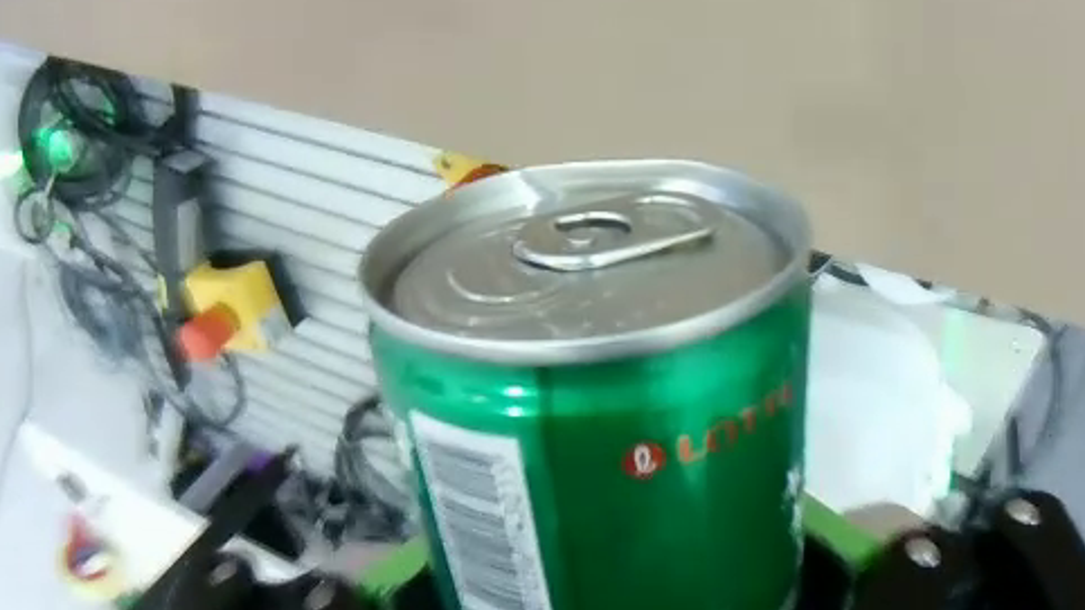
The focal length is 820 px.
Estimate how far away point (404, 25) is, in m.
0.358
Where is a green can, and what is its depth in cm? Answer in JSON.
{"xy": [593, 329], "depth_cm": 7.7}
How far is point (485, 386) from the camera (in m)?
0.076
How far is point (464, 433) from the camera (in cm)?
7.9
